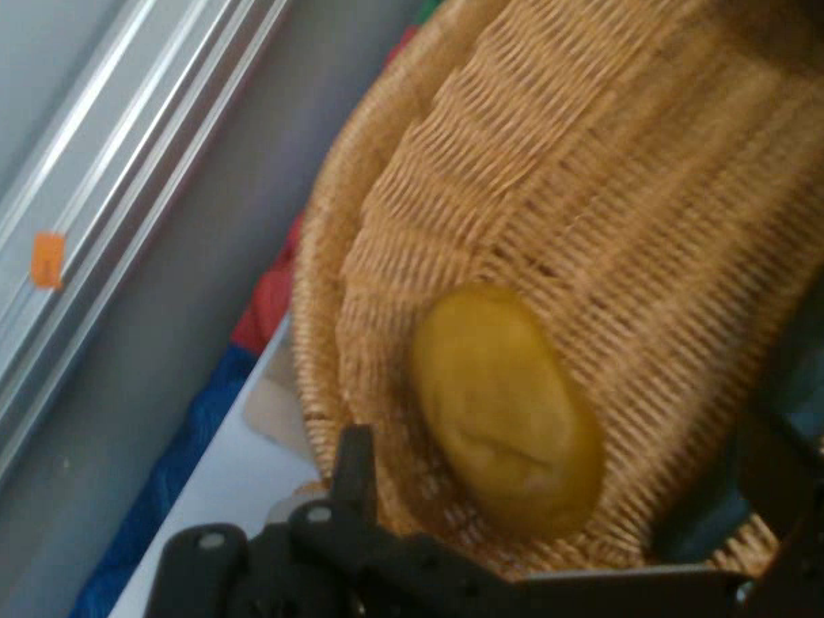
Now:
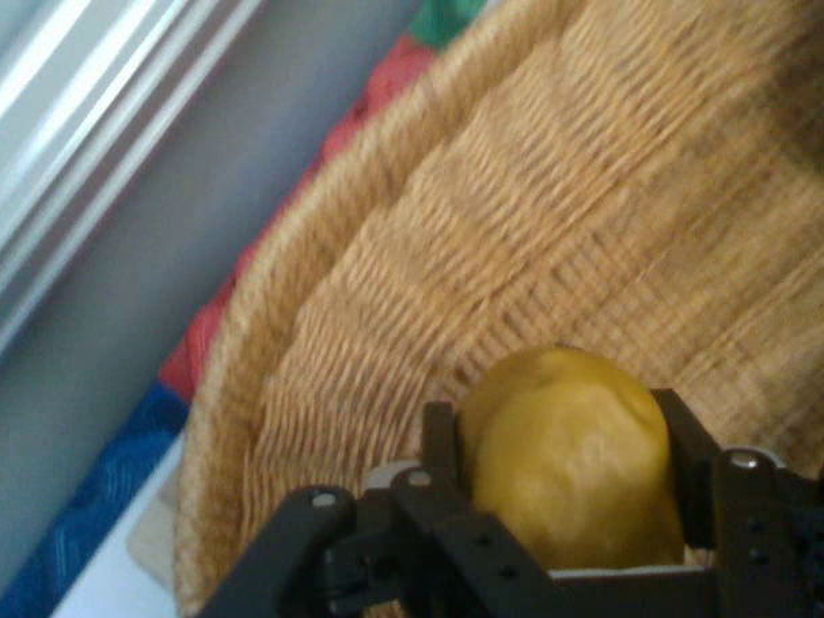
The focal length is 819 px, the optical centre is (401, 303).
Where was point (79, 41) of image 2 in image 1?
[148, 50]
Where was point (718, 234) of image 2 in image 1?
[689, 117]
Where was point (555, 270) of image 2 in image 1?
[563, 162]
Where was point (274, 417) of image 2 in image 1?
[353, 289]
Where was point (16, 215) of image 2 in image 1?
[111, 200]
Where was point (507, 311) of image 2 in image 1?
[528, 198]
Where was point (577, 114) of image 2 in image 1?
[565, 36]
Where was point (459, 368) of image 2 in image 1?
[495, 247]
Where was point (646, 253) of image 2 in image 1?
[635, 138]
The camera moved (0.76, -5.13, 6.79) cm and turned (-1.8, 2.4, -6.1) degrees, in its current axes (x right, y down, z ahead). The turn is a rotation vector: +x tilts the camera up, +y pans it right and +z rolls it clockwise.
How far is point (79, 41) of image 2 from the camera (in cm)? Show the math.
In image 1: (148, 50)
Lens distortion: small
With the camera's turn undone = (148, 50) rotated by (1.8, -2.4, 6.1) degrees = (138, -10)
Shift in x = 138 - 79 = 59 px
Pixels from centre = 138 - 401 = -263 px
Depth = (focal length · move right - pixels from centre · move ahead) / shift = (819 · 0.76 - (-263) · 6.79) / 59 = (622.44 - (-1785.77)) / 59 = 2408.21 / 59 = 40.8 cm
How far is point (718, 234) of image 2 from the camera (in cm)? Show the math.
In image 1: (689, 117)
Lens distortion: small
With the camera's turn undone = (689, 117) rotated by (1.8, -2.4, 6.1) degrees = (672, 122)
Shift in y = 122 - 234 = -112 px
Pixels from centre = 122 - 303 = -181 px
Depth = (focal length · move down - pixels from centre · move ahead) / shift = (819 · (-5.13) - (-181) · 6.79) / (-112) = (-4201.47 - (-1228.99)) / (-112) = -2972.48 / (-112) = 26.5 cm
